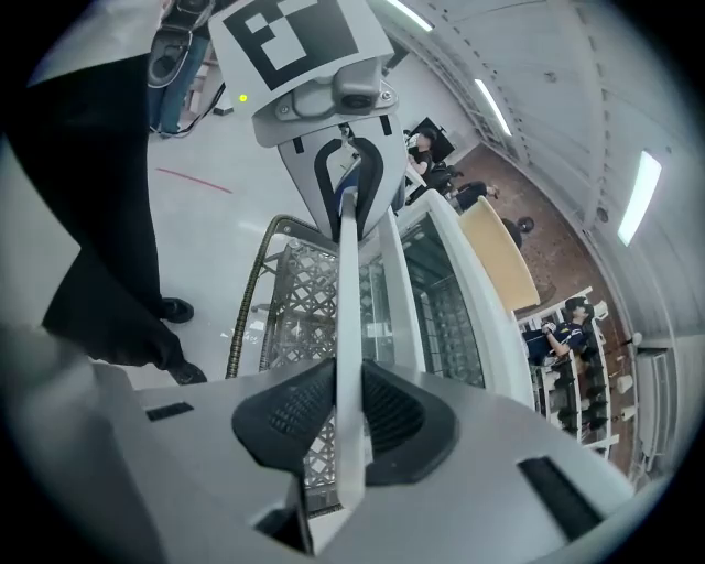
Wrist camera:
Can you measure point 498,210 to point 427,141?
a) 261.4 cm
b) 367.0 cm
a)
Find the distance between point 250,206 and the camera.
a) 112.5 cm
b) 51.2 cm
a)
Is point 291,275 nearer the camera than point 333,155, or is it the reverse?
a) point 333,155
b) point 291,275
b)
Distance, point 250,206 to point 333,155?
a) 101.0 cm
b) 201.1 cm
b)
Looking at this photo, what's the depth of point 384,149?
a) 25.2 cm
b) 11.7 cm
b)
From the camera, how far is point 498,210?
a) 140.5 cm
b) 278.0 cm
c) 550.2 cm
b)
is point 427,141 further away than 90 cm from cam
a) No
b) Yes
b)
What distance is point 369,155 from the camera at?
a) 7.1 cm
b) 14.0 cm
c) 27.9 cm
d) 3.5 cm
b)
